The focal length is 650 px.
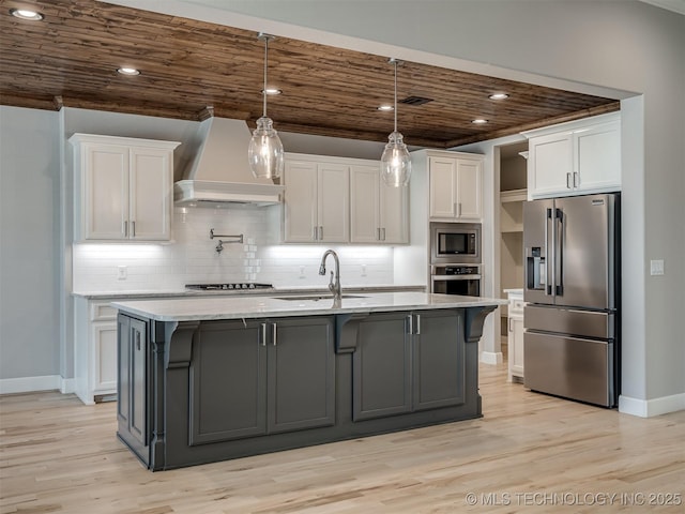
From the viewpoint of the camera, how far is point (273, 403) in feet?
13.1

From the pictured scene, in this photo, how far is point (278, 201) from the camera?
6398 millimetres

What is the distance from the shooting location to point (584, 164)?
5.59 meters

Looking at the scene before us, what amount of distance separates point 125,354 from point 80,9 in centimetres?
211

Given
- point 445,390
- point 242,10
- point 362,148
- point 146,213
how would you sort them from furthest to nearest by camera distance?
point 362,148, point 146,213, point 445,390, point 242,10

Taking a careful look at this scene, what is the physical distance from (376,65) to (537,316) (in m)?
2.59

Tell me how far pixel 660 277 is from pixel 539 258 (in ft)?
3.27

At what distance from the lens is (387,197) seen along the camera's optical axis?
7383mm

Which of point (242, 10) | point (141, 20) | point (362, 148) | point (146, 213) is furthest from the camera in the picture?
point (362, 148)

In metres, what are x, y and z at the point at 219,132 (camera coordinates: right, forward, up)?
(-1.17, 6.19, 1.19)

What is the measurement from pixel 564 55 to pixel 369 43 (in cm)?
156

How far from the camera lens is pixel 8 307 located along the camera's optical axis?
579cm

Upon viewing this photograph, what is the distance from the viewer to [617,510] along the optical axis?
3.08 metres

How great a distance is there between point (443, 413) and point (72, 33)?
362cm

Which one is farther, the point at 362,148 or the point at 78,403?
the point at 362,148

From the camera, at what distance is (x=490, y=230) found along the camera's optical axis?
7.43 m

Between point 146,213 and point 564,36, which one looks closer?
point 564,36

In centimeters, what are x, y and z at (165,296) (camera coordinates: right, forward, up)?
(-157, 575, -35)

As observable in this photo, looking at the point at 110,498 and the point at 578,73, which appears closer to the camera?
the point at 110,498

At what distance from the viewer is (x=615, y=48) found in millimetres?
4738

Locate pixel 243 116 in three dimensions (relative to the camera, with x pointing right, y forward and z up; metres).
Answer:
(-0.98, 6.40, 1.39)

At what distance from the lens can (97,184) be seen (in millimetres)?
5668

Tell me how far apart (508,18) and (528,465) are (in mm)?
2759
